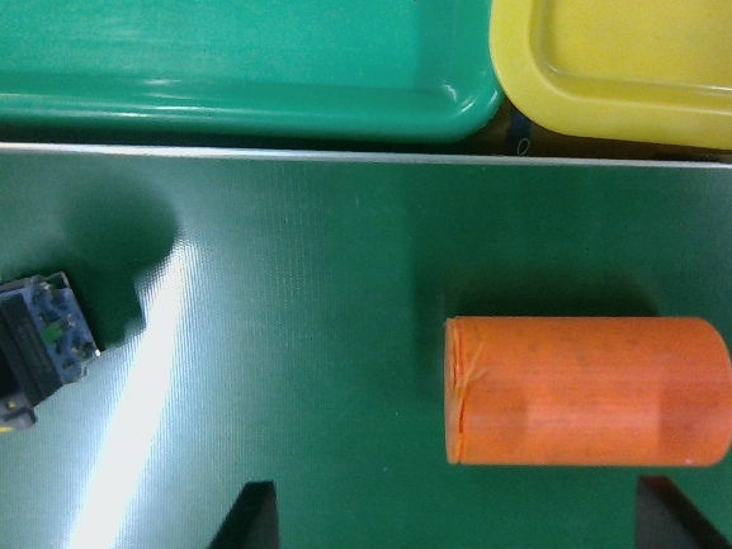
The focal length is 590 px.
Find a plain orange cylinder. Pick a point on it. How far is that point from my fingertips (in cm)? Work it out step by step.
Where the fingertips would meet: at (451, 491), depth ≈ 16.0 cm
Plain orange cylinder: at (546, 389), depth ≈ 17.0 cm
Forward = object depth - fingertip depth = 17.0 - 16.0 = 1.0 cm
Right of the fingertips ≈ 2.8 cm
Down from the fingertips ≈ -2.6 cm
Distance = sqrt(forward^2 + right^2 + down^2) = sqrt(1.0^2 + 2.8^2 + (-2.6)^2) = 3.9 cm
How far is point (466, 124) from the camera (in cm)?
22.7
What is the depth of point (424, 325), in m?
0.200
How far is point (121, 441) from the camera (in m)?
0.211
